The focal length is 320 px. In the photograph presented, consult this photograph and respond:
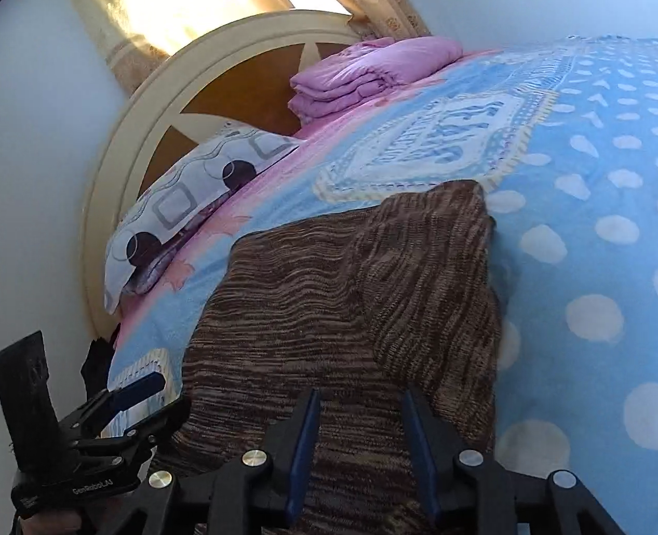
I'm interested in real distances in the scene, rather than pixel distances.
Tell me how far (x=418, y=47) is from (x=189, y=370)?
110.3 cm

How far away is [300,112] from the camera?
1.044 meters

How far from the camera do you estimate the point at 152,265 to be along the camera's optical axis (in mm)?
597

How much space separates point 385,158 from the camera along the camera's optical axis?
14.55 inches

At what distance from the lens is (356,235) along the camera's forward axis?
0.196 metres

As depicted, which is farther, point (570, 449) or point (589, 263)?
point (589, 263)

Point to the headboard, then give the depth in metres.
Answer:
(159, 129), 0.831 metres

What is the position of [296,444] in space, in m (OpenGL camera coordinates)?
(-0.010, -0.048, -0.078)

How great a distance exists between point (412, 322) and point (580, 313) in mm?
79

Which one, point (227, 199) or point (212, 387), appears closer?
point (212, 387)

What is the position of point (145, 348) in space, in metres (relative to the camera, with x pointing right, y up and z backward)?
(-0.226, -0.089, -0.334)

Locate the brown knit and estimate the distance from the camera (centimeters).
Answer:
(351, 290), 16.0 centimeters

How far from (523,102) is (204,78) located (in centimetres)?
95.7

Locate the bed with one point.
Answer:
(642,249)

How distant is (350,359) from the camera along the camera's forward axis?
130mm

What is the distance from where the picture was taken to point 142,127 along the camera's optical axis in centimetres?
79.9

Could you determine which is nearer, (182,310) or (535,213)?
(535,213)

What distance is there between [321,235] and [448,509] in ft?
0.608

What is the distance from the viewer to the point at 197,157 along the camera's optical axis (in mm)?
665

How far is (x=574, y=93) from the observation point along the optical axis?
26.8cm
